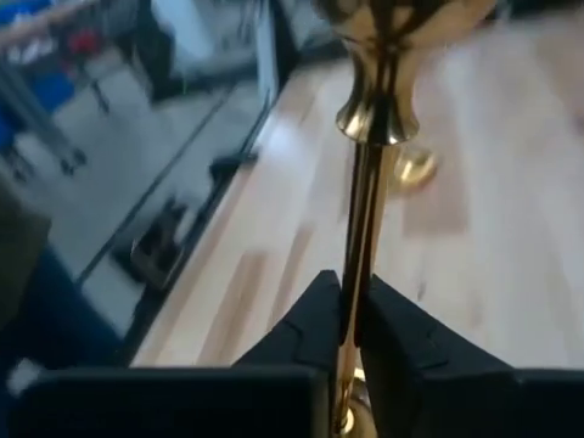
Q: Quick one: point (198, 413) or point (469, 167), which is farther out from the camera? Answer in a sentence.
A: Point (469, 167), it's more distant.
Q: Distance from camera to point (86, 149): does it exceed 2 meters? (yes/no)
A: yes
Q: Are the camera and point (60, 95) more than 5 meters apart? (yes/no)
A: no
Q: By what amount is point (177, 212) deeper than point (388, 320)? Tell me briefly.
A: 0.287 meters farther.
Q: Compute the depth of point (279, 61) in camera coordinates. Answer in a sentence.
A: That's 0.620 meters.
